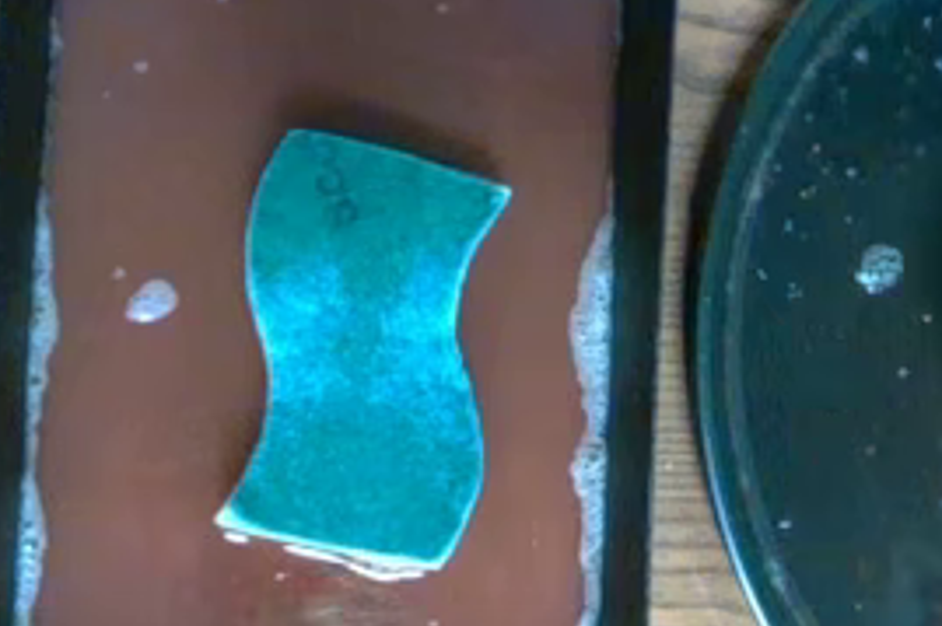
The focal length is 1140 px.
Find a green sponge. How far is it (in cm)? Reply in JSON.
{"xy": [372, 218], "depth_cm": 32.4}
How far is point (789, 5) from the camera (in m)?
0.37
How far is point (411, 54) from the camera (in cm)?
34.8
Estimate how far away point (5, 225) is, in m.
0.32
